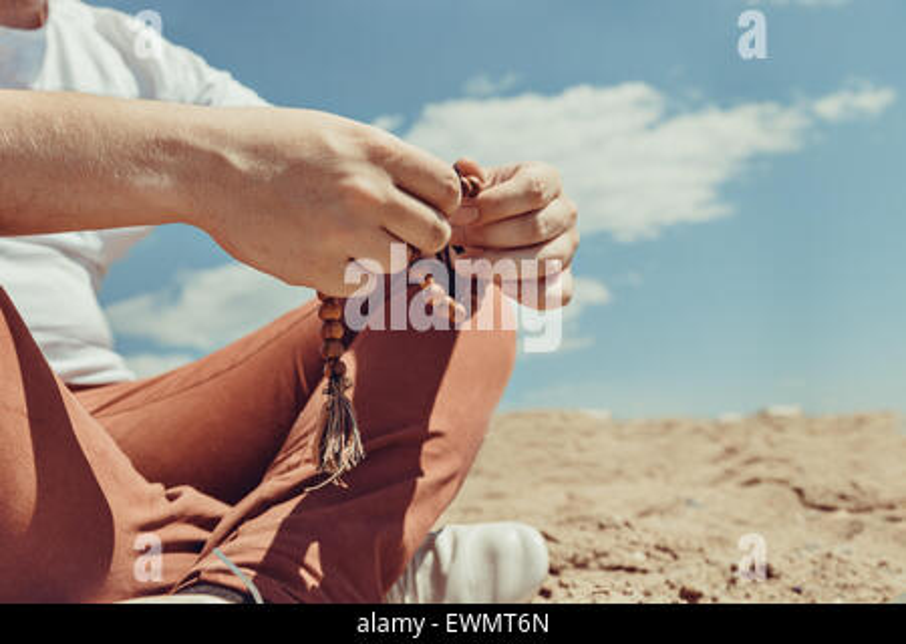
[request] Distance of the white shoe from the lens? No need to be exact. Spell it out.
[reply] Eighty-seven centimetres.
